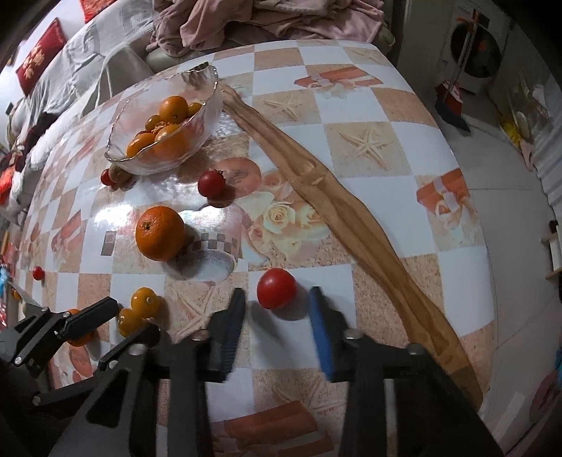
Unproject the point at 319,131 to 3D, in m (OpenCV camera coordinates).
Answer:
(0.038, -0.094, 0.168)

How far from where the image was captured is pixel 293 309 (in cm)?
12.6

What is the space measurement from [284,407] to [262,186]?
0.154 meters

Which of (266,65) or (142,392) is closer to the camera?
(142,392)

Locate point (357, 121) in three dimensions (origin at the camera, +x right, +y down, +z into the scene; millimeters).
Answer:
(74, -108, 165)

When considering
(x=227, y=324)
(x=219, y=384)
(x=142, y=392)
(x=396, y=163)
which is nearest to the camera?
(x=142, y=392)

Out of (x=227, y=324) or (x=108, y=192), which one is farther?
(x=108, y=192)

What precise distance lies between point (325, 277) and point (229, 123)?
0.543 ft

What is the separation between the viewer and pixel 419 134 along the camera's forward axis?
0.152 m

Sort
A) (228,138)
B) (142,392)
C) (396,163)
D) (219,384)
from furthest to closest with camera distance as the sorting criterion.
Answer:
(228,138) > (396,163) > (219,384) > (142,392)

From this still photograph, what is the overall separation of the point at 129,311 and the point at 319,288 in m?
0.130

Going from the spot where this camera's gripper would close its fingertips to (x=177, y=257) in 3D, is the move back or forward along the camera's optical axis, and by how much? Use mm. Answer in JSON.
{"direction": "forward", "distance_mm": 18}

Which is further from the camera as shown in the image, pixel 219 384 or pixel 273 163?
pixel 273 163

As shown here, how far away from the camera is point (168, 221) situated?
0.417 feet

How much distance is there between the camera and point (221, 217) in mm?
153

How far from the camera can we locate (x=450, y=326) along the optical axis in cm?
9.6

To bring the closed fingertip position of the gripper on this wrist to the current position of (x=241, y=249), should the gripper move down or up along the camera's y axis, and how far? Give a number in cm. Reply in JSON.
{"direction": "up", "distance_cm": 3.0}

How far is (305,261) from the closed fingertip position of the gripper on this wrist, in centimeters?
2.9

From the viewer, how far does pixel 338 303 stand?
0.404ft

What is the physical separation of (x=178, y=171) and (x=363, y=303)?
182 mm

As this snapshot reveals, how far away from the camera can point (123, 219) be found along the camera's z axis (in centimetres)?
16.8

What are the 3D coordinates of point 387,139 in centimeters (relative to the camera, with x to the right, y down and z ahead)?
(9.7, -8.7, 15.5)

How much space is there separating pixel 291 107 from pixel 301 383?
0.230 meters

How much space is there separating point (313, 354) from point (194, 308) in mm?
83

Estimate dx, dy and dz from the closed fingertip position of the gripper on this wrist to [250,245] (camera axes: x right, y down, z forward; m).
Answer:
(-0.018, -0.033, 0.014)

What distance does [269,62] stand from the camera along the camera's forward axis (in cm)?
21.9

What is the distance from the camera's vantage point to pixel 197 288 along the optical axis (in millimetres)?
138
